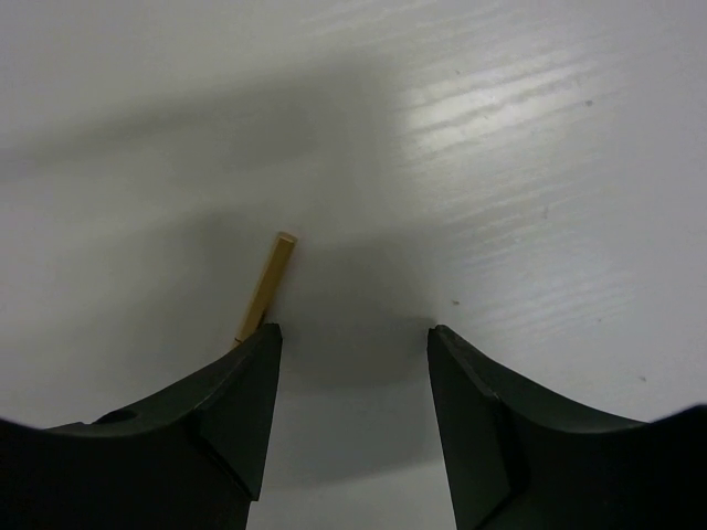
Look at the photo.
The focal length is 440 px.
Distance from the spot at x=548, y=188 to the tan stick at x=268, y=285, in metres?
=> 0.096
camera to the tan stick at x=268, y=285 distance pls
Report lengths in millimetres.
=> 144
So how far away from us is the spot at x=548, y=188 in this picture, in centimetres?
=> 13.8
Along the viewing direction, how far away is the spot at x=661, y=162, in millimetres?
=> 136
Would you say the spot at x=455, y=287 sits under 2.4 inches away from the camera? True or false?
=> False
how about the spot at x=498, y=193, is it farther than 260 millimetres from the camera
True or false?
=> False
